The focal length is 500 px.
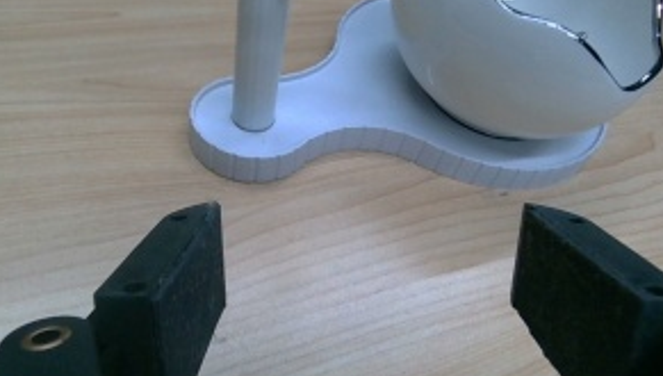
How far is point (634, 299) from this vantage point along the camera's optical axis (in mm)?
68

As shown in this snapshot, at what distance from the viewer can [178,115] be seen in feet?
0.801

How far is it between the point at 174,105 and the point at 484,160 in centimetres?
15.7

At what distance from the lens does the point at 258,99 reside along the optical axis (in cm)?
21.8

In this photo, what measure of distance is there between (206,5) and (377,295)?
21.3 centimetres

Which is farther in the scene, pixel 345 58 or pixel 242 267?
pixel 345 58

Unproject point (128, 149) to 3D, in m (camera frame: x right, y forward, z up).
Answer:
(-0.092, 0.224, 0.017)

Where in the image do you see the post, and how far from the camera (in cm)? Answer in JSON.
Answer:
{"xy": [258, 28], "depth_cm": 19.1}

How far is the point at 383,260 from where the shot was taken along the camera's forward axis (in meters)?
0.214

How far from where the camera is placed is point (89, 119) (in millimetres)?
231

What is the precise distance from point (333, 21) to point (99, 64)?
148 millimetres

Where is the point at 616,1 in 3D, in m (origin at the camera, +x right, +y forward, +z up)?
(0.151, 0.268, 0.099)

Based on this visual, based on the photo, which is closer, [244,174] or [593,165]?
[244,174]

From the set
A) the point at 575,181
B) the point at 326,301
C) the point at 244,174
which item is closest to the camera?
the point at 326,301

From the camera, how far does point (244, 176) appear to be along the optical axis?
0.223 m

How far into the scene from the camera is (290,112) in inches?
9.55

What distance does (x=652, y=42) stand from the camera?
0.247m

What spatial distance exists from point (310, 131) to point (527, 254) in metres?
0.152
